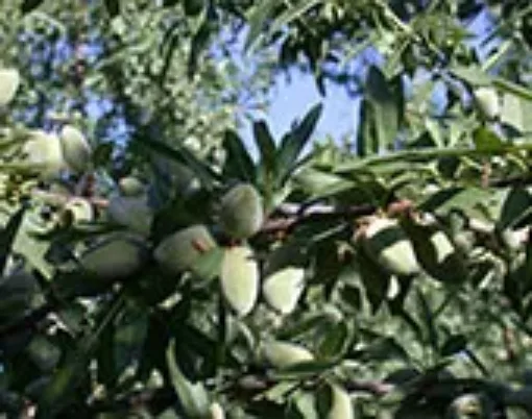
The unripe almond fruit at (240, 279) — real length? 3.7 cm.
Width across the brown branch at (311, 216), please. 0.8 cm.
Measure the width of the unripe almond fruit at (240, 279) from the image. 2.0 cm.
